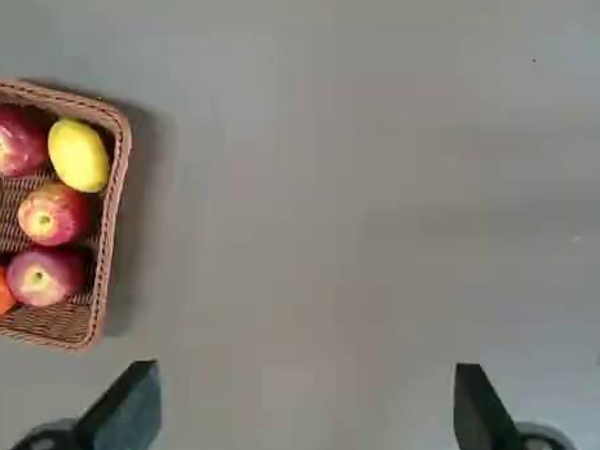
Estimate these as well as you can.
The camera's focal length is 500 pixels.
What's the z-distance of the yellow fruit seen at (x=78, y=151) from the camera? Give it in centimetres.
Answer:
55.4 centimetres
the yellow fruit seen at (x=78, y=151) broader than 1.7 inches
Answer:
yep
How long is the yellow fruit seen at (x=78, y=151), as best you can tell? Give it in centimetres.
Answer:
8.8 centimetres
